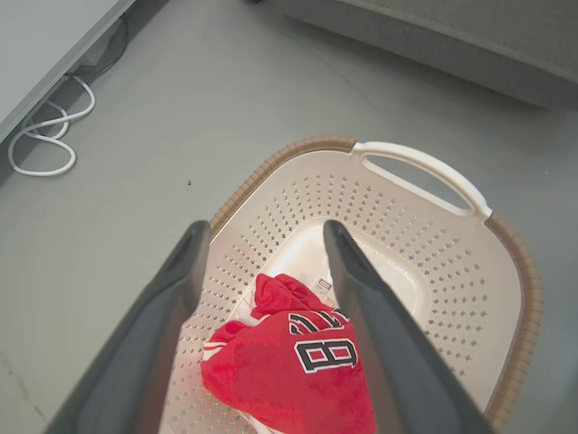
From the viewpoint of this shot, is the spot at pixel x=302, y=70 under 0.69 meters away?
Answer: Yes.
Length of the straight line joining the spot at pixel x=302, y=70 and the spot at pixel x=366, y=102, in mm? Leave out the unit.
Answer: 123
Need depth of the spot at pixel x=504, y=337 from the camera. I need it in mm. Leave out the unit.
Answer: 204
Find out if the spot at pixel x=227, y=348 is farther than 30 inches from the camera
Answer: No.
